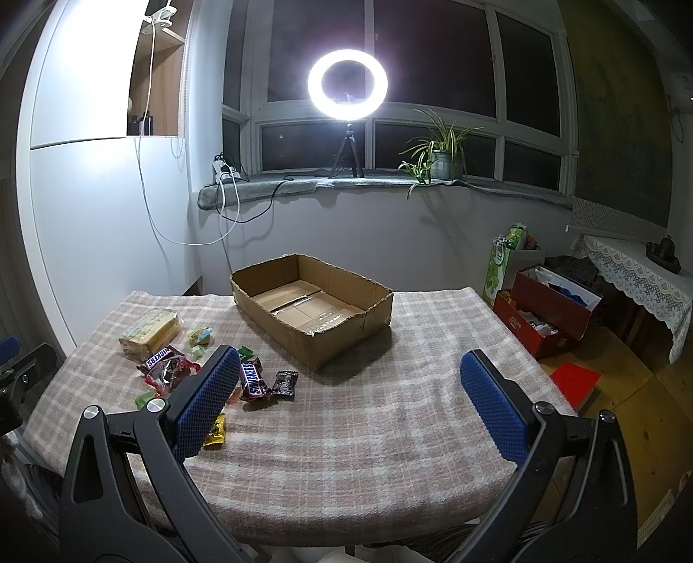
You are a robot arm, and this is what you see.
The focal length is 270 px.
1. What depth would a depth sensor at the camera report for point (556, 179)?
Around 150.6 centimeters.
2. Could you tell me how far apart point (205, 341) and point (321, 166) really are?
Close to 137.0 centimeters.
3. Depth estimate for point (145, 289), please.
Roughly 56.8 centimeters from the viewpoint.
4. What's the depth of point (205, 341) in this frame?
36.1 centimeters.
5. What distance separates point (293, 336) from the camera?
It's 31.9 centimeters away.
